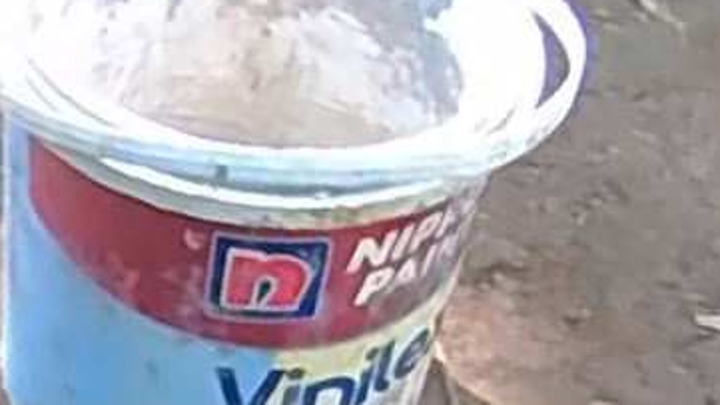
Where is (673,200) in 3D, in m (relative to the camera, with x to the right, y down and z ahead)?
(0.155, -0.001, 0.759)

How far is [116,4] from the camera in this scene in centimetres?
58.0

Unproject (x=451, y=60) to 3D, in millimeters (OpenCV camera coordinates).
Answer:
(34, -54, 570)

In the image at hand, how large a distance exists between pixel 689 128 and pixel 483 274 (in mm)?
177

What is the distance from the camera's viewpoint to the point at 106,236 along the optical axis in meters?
0.466

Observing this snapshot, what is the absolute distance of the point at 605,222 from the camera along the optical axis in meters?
0.739

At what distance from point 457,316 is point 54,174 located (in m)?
0.255

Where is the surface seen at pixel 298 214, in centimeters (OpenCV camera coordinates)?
(-1.9, 0.4, 44.2)

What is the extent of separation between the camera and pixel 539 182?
74.7cm

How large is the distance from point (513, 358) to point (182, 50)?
0.199 meters

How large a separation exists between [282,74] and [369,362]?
0.508 feet

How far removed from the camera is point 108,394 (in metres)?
0.522

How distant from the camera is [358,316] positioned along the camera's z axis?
496mm

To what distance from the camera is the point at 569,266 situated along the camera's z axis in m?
0.714

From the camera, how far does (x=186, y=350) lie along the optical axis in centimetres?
49.2

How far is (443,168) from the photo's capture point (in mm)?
428

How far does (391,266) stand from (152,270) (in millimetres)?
79

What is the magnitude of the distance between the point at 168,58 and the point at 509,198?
0.208 metres
